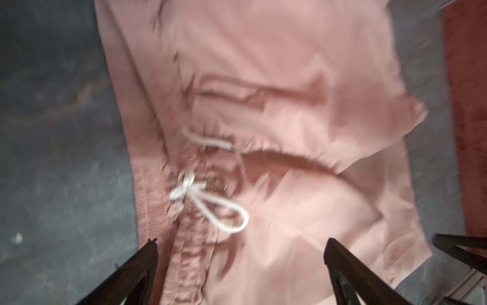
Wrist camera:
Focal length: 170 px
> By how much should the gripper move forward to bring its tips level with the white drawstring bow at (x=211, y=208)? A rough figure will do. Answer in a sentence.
Along the tool axis, the white drawstring bow at (x=211, y=208) sits beyond the tool tip by 8 centimeters.
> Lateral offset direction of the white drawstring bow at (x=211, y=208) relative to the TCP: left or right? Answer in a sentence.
The white drawstring bow at (x=211, y=208) is positioned to the gripper's left.
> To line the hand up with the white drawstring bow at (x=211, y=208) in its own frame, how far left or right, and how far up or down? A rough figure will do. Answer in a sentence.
In the gripper's own frame, pointing the fingers straight at the white drawstring bow at (x=211, y=208) calls for a shift of 3 centimeters left and 4 centimeters down.
